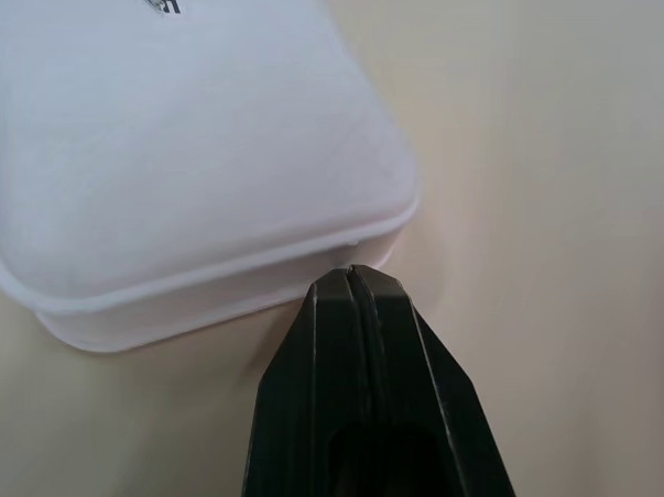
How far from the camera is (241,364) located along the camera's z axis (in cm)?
9.5

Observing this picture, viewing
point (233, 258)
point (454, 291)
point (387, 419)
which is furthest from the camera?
point (454, 291)

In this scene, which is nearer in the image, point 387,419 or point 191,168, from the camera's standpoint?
point 387,419

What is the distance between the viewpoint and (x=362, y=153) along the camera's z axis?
0.318 ft

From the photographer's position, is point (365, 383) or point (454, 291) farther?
point (454, 291)

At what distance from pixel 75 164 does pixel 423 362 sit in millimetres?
72

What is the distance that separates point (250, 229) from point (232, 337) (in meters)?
0.030

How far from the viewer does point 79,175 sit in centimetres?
8.0

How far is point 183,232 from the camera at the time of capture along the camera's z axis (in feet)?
0.258

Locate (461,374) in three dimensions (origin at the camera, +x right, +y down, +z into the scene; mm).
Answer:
(19, 18, 63)

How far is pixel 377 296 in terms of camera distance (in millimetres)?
72

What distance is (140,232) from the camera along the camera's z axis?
0.077 metres

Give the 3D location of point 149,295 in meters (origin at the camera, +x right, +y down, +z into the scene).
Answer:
(-0.031, 0.008, 0.074)

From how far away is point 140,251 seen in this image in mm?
75

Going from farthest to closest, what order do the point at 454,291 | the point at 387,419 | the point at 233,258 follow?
the point at 454,291 → the point at 233,258 → the point at 387,419

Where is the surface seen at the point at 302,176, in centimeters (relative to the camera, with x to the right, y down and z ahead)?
(-0.6, -1.5, 9.0)

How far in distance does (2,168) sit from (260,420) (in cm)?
6.7

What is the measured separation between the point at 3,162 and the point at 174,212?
33 millimetres

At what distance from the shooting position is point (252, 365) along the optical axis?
0.313ft

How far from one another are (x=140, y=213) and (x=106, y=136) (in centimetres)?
2.0

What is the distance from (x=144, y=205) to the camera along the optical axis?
80mm
